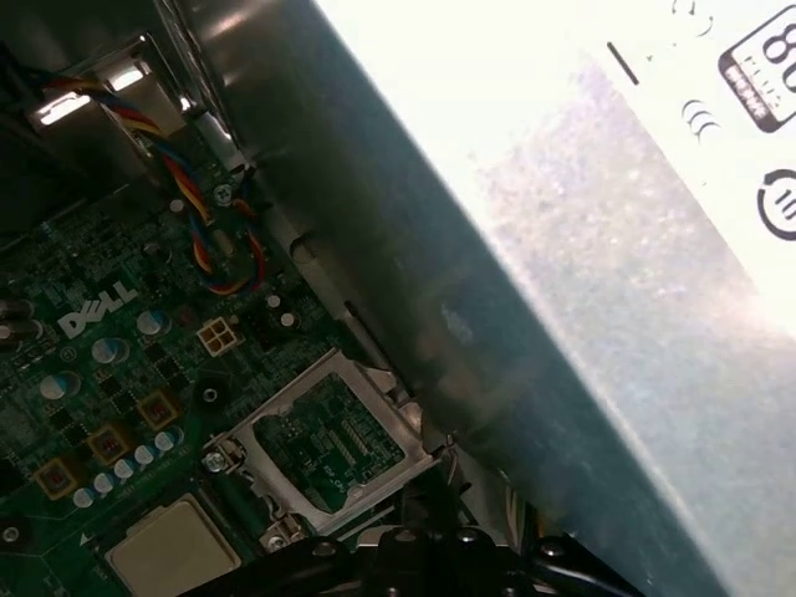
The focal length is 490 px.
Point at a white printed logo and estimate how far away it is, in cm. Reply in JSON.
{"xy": [72, 322], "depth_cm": 16.7}
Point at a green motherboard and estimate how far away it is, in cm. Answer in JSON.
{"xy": [103, 435], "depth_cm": 16.1}
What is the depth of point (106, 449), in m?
0.160
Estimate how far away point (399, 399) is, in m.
0.183
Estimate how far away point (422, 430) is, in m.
0.185
